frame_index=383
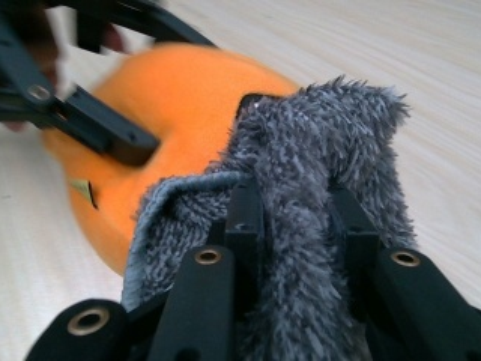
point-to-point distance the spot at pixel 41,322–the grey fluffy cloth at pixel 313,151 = 16.5 centimetres
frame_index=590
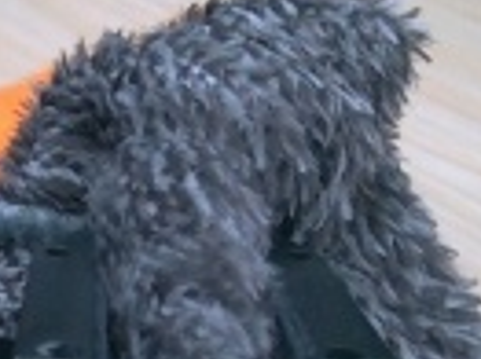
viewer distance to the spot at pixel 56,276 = 8.3 centimetres
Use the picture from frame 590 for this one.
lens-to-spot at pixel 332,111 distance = 9.7 centimetres
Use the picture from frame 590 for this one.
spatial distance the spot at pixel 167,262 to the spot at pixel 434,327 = 3.9 centimetres
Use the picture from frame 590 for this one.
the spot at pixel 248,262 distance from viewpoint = 8.4 centimetres
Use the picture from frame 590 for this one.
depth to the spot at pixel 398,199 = 10.8 centimetres
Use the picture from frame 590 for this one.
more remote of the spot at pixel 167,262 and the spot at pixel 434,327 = the spot at pixel 434,327
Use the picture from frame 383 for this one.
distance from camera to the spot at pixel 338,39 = 34.1 centimetres
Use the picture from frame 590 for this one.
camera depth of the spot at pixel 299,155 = 9.5 centimetres
